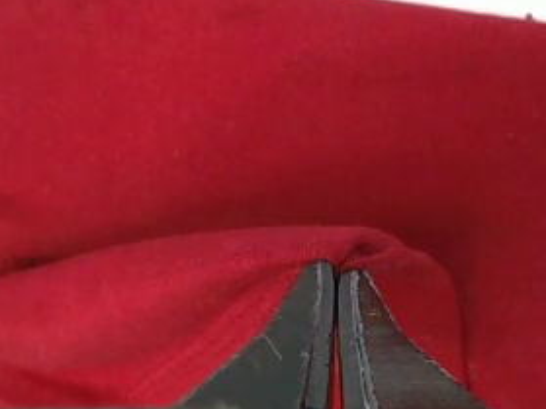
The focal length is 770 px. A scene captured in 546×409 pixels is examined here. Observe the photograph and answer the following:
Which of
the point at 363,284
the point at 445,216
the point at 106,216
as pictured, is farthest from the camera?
the point at 106,216

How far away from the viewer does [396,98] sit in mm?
213

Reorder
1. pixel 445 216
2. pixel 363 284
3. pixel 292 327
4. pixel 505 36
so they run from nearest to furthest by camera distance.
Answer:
pixel 292 327, pixel 363 284, pixel 505 36, pixel 445 216

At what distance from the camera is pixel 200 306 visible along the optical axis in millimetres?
238

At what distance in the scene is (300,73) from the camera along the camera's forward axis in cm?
22.5

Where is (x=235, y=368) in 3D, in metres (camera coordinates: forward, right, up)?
(0.096, -0.004, -0.020)

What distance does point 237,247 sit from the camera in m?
0.223

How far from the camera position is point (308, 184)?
236 mm

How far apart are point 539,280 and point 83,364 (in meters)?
0.164

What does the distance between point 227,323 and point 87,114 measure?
0.090 m

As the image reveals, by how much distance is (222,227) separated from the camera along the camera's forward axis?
25.8 centimetres

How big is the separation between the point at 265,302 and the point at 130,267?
2.15 inches

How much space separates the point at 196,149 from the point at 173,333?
0.060 metres

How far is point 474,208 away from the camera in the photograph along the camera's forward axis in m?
0.212

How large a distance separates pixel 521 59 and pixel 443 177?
0.040 m

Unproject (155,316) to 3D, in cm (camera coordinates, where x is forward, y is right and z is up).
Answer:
(25.2, -3.7, -3.6)

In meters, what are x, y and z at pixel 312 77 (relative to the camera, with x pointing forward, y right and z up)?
(0.223, 0.012, 0.037)

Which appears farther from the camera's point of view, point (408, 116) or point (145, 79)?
point (145, 79)

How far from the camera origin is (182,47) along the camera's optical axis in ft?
0.794

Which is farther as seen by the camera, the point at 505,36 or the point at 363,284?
the point at 505,36

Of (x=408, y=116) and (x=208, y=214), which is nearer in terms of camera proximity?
(x=408, y=116)

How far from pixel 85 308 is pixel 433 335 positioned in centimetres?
12.3

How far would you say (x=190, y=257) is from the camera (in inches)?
9.28
